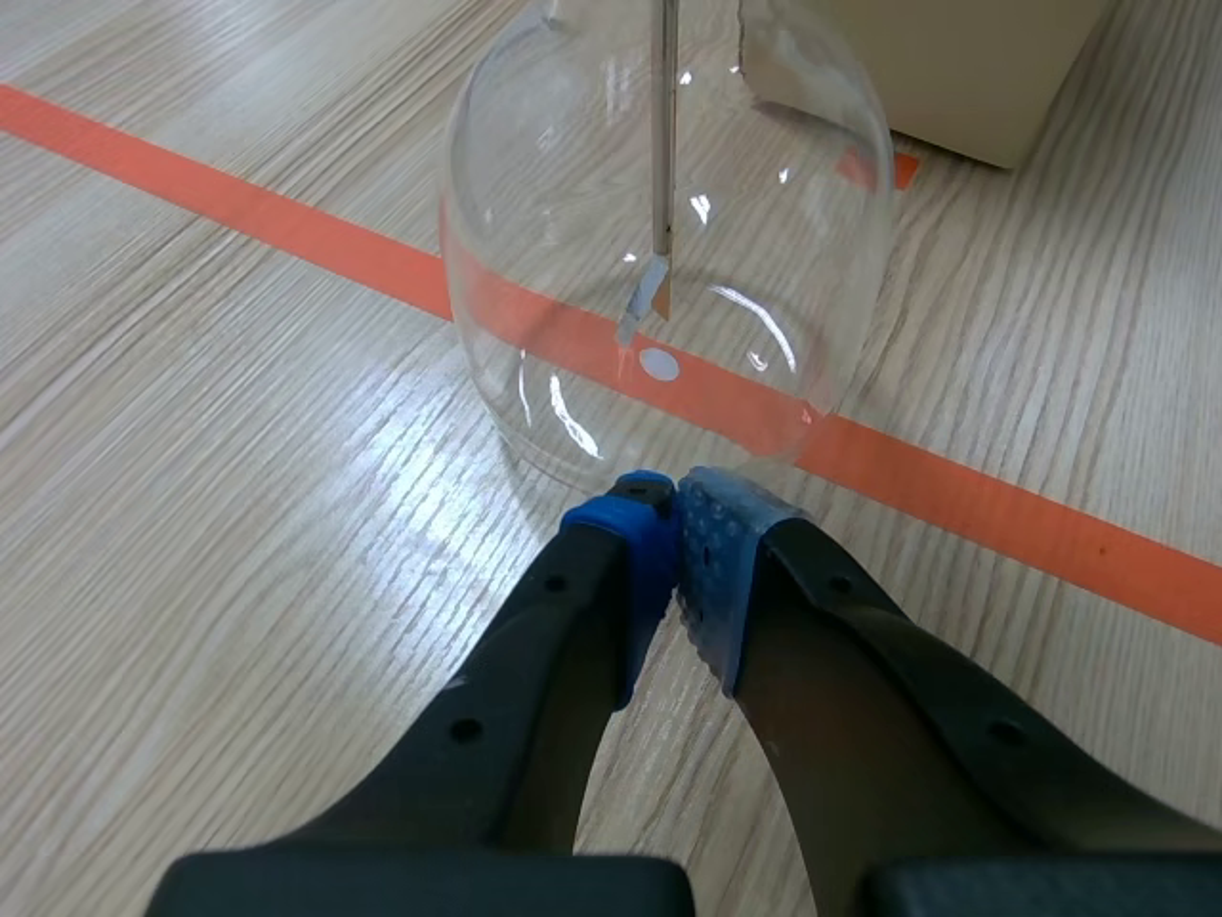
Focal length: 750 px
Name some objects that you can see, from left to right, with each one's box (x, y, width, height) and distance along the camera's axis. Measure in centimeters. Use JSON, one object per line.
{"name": "orange tape strip", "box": [0, 84, 1222, 560], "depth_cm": 16.9}
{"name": "cardboard box", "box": [741, 0, 370, 168], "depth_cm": 22.8}

